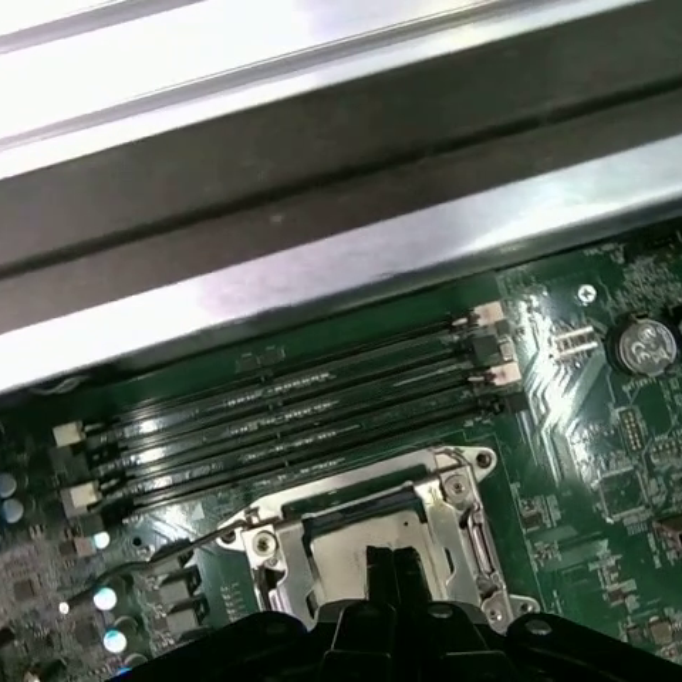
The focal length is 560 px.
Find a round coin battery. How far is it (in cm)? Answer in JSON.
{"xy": [642, 345], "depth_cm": 19.7}
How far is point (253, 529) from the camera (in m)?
0.194
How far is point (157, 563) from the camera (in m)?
0.192
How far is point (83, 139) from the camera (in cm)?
22.0
